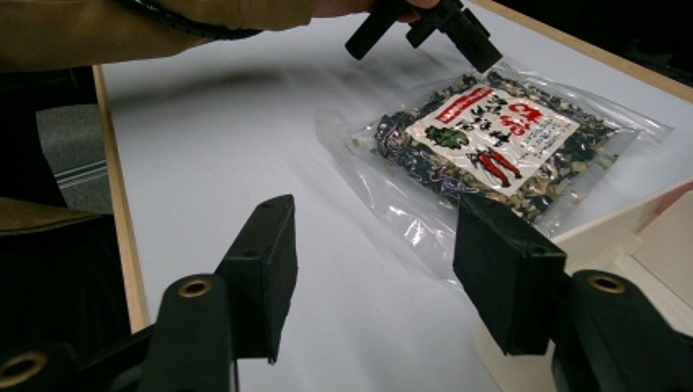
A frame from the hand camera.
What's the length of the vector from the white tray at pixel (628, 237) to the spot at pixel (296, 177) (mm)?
around 230 mm
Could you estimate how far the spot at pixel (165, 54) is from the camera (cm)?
around 32.6 cm
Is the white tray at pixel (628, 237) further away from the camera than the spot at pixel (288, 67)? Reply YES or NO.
NO
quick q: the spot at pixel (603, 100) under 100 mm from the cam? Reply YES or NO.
NO
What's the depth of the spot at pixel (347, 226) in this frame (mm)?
around 255 mm
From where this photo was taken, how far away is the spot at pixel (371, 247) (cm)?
around 24.3 cm
